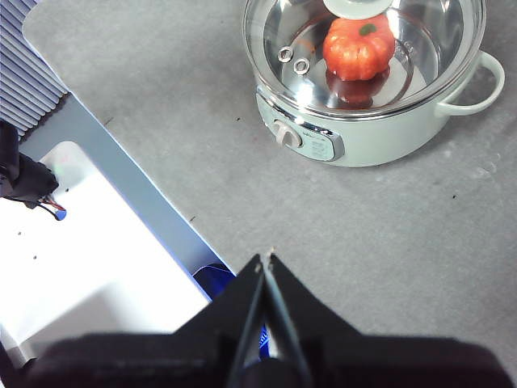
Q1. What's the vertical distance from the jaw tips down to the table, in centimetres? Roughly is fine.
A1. Approx. 32 cm

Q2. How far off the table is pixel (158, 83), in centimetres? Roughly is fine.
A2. Approx. 0 cm

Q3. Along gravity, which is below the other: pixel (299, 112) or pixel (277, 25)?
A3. Pixel (277, 25)

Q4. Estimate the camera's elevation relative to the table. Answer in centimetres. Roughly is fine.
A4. Approx. 45 cm

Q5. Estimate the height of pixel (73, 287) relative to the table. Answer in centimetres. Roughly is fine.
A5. Approx. 0 cm

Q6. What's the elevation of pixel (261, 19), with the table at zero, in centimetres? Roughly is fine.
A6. Approx. 12 cm

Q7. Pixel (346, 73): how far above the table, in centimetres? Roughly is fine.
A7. Approx. 7 cm

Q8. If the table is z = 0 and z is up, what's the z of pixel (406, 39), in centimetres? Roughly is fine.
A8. Approx. 5 cm

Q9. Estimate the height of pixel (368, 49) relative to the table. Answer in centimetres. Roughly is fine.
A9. Approx. 10 cm

